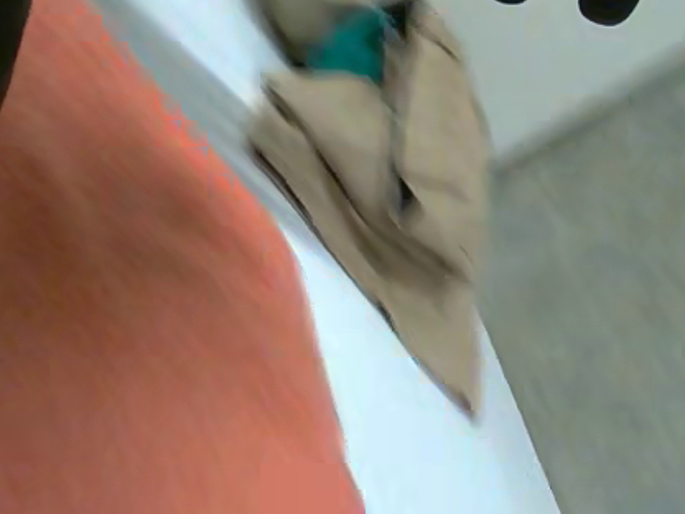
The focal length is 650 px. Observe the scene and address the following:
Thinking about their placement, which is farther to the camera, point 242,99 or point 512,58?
point 512,58

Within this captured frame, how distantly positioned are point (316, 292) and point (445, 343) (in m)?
0.16

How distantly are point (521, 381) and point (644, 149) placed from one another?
31.5 centimetres

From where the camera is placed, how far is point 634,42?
75.8 cm

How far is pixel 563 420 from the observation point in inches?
27.05

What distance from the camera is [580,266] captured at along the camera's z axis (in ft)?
2.49

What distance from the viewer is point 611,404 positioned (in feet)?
2.19

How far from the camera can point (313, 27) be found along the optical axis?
0.53 m

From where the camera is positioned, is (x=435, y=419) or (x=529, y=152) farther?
(x=529, y=152)

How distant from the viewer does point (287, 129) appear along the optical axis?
1.458 feet

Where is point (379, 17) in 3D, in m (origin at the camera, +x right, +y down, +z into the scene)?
(0.027, -0.175, 0.467)

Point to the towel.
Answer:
(83, 457)

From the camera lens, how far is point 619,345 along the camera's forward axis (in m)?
0.69

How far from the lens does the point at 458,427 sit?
0.47m

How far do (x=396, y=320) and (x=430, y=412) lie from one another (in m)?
0.06

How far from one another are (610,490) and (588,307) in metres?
0.19

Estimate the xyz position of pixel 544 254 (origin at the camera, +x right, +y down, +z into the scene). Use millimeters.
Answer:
(240, -4, 790)
